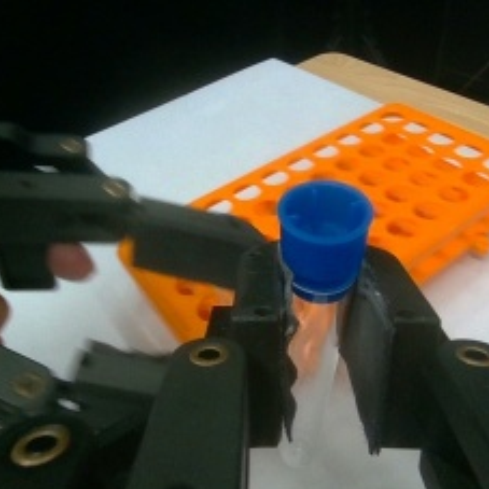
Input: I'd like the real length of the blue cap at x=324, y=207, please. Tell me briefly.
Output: Probably 1.9 cm.
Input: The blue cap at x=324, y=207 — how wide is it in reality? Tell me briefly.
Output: About 1.3 cm across.
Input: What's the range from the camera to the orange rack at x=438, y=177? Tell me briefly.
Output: 29.4 cm.
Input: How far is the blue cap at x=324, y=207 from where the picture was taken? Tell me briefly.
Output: The camera is 7.5 cm from the blue cap at x=324, y=207.
